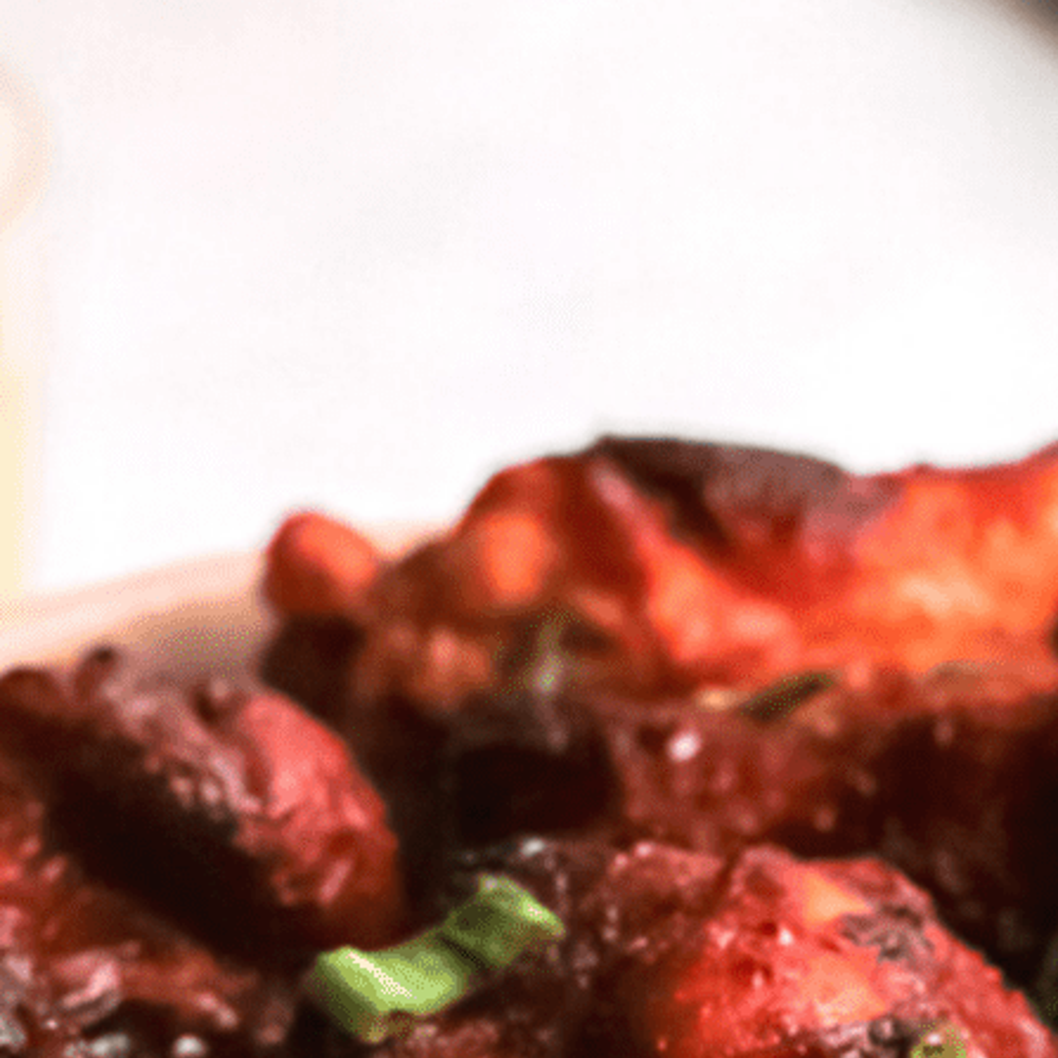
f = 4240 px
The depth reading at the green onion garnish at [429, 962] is 27cm.
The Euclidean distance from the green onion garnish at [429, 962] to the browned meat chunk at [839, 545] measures 7cm.
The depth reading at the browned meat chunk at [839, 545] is 32cm.
